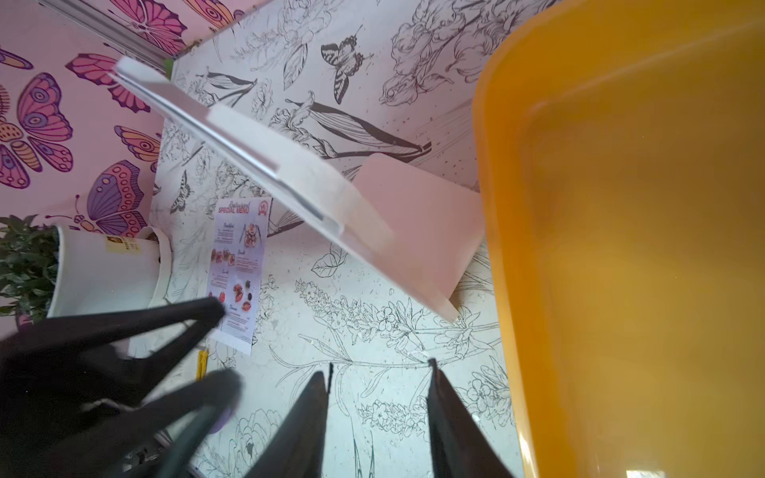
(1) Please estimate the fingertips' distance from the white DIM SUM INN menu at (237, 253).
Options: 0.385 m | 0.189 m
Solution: 0.385 m
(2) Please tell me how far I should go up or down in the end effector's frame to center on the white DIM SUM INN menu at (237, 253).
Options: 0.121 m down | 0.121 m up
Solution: 0.121 m down
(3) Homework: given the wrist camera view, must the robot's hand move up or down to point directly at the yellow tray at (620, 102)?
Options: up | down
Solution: up
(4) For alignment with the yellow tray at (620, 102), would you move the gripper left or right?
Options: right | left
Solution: right
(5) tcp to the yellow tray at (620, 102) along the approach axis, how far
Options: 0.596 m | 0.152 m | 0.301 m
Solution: 0.152 m
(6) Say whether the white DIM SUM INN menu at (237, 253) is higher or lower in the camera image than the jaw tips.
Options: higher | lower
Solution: higher
